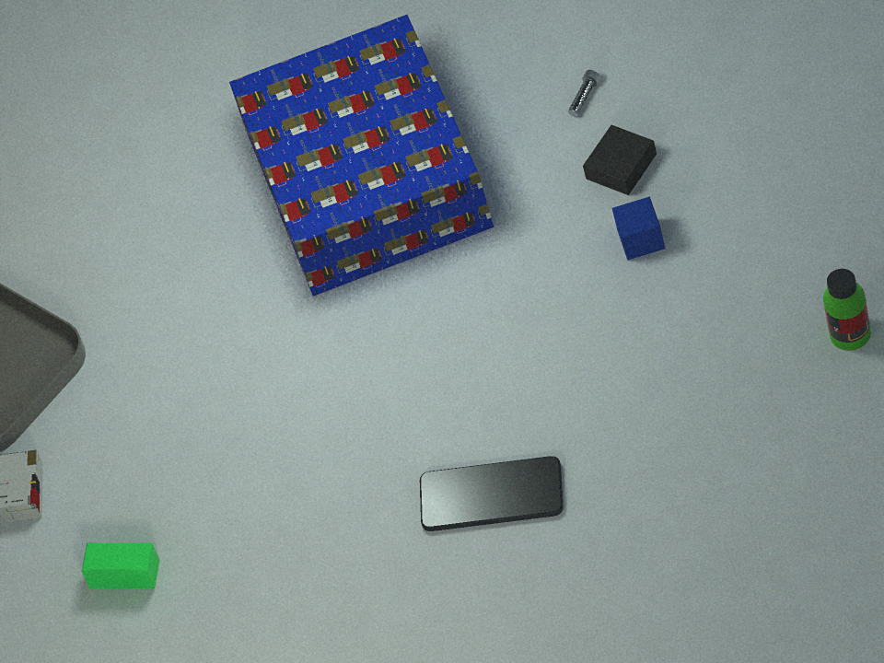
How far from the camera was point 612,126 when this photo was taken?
4.62 meters

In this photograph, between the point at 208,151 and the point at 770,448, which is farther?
the point at 208,151

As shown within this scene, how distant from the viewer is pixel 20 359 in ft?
15.11

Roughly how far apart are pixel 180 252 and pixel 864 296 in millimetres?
789

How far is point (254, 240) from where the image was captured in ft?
15.25

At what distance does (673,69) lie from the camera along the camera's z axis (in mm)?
4681

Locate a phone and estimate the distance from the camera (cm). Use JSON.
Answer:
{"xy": [491, 494], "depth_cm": 438.5}

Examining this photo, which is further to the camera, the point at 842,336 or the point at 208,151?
the point at 208,151

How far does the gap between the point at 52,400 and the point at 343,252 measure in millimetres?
358

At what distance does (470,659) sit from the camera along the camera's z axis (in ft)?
14.05

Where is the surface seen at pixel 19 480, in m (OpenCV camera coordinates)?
(-0.453, 0.159, 4.479)

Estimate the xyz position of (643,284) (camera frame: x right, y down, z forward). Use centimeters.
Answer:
(21.8, -5.0, 451.7)

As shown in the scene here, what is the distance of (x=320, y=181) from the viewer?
455.2 cm

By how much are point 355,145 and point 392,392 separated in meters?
0.28

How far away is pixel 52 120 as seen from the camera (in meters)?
4.80

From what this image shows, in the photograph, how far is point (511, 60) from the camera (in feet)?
15.52

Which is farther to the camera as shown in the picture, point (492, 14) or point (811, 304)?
point (492, 14)

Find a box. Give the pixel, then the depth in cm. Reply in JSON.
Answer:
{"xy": [620, 159], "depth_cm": 458.8}

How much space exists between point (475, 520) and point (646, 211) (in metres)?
0.41
